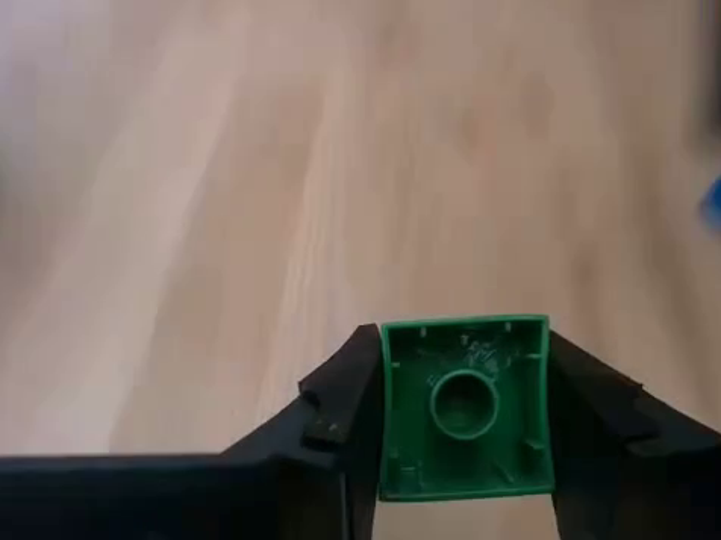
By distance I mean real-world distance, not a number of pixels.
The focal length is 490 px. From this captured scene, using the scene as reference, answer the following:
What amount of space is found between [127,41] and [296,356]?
0.727 ft

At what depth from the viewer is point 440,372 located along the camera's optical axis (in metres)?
0.094

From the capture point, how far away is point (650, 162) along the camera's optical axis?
29.5cm

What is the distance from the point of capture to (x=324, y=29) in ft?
1.079

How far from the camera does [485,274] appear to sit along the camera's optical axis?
0.234m

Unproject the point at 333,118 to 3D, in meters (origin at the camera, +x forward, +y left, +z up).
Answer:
(0.283, 0.014, 0.086)

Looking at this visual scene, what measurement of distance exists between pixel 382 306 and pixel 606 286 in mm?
116

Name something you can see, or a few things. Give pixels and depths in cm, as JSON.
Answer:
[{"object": "green block", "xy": [464, 407], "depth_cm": 9.1}]

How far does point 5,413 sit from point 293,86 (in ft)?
0.694

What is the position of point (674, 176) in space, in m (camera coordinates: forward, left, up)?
(0.290, -0.197, 0.059)

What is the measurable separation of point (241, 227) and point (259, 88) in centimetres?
10.1

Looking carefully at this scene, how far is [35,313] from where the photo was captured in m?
0.199

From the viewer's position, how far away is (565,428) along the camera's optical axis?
75 mm

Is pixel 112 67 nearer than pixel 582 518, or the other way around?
pixel 582 518

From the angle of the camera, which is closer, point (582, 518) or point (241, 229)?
point (582, 518)

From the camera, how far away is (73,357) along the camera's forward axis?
191mm

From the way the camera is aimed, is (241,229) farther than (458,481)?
Yes

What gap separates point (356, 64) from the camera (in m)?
0.313
